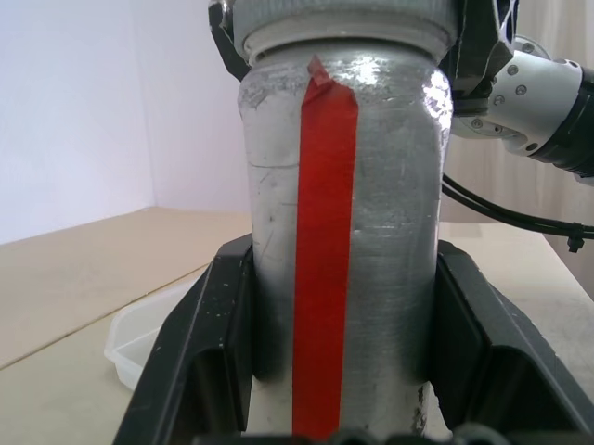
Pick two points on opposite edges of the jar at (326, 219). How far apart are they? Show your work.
Physical size ~ 3.5 cm
Opposite edges: (252, 219), (438, 219)
Size in pixels = 438 - 252 = 186 px
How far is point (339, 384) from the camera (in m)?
0.068
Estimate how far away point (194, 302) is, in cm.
6.8
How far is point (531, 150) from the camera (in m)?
0.230
